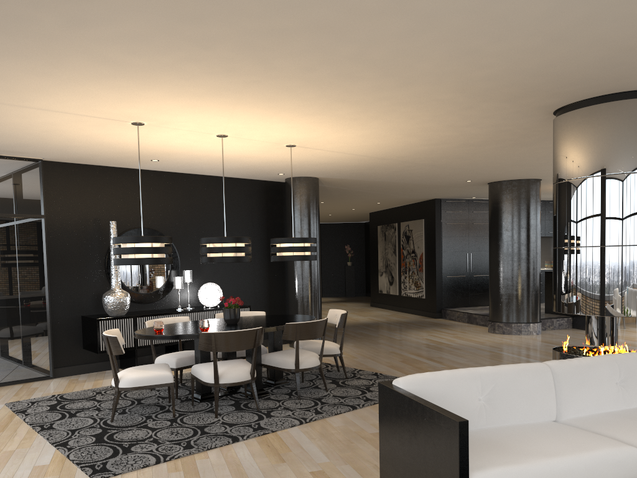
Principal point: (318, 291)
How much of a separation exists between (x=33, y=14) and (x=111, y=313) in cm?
463

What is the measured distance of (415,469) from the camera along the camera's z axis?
8.77ft

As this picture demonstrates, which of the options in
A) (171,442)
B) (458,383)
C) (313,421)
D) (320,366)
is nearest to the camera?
(458,383)

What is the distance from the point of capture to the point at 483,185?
10359 millimetres

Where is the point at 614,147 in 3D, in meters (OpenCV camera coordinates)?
(2.44, -1.19, 4.52)

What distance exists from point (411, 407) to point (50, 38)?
288 centimetres

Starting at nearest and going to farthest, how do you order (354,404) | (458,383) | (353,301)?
(458,383) → (354,404) → (353,301)

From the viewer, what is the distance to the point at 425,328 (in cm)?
1096

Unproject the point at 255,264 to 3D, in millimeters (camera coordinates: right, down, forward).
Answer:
(-1014, -445, 8908)

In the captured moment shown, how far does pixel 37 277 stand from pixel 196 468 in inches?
167

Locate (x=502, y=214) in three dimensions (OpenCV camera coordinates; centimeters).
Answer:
(327, -137, 974)

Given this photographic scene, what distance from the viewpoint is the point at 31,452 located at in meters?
4.23

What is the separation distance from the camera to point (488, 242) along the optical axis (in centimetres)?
1289

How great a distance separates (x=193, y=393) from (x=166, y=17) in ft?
11.5

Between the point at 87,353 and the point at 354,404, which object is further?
the point at 87,353

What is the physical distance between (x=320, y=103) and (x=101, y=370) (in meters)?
4.78

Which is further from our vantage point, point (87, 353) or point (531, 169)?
point (531, 169)

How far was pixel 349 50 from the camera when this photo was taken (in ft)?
11.3

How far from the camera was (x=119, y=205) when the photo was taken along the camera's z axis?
7449 millimetres

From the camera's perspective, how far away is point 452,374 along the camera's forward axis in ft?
9.85

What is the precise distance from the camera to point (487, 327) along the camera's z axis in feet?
35.9

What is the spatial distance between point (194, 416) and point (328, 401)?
131cm
